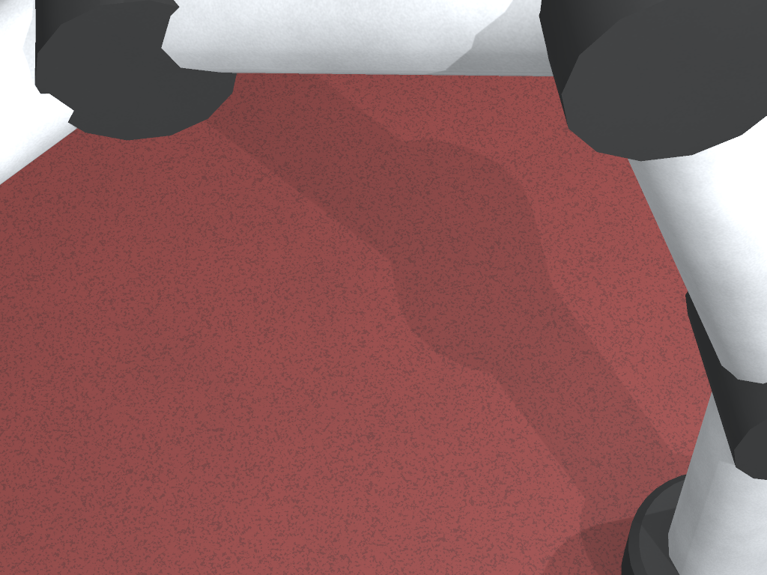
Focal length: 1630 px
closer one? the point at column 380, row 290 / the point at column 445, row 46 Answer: point at column 445, row 46
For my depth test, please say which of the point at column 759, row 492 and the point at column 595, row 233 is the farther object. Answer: point at column 595, row 233
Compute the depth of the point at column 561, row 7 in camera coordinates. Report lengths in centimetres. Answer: 37.8
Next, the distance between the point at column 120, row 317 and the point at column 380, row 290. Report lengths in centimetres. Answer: 12.6
